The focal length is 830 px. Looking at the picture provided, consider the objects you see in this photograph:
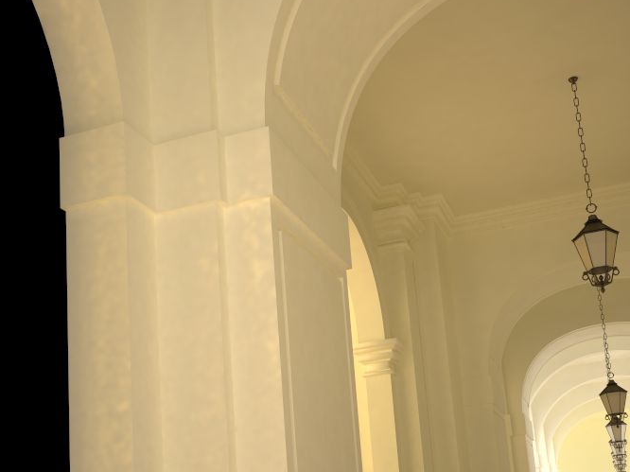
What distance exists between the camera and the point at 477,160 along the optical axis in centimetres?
1160

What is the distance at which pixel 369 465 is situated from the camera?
11.0 m

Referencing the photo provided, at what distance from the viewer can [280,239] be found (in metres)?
4.99

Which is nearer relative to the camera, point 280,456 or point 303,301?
point 280,456

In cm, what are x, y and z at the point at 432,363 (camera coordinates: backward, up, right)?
(-1192, -185, 172)

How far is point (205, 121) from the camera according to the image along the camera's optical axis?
5.13 metres

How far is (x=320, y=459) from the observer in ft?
15.9

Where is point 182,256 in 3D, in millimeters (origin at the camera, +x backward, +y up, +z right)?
(-4891, -128, -770)

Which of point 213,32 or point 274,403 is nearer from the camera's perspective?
point 274,403

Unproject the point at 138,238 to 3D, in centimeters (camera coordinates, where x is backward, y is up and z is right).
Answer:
(-482, -3, -100)

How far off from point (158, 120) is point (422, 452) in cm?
698

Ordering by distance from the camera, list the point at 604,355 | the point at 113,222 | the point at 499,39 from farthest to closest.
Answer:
the point at 604,355 → the point at 499,39 → the point at 113,222

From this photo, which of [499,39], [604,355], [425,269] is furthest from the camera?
[604,355]

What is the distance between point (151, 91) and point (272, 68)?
753 mm

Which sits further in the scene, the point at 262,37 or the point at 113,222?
the point at 262,37

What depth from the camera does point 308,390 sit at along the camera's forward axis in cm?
491

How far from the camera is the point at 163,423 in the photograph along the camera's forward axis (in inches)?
181

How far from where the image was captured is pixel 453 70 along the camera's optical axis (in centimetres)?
953

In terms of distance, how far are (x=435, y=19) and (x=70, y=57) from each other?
454 centimetres

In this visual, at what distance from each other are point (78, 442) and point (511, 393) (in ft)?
44.6

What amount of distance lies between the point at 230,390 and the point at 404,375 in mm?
6926

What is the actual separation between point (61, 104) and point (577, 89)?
677cm

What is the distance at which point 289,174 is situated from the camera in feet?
17.2
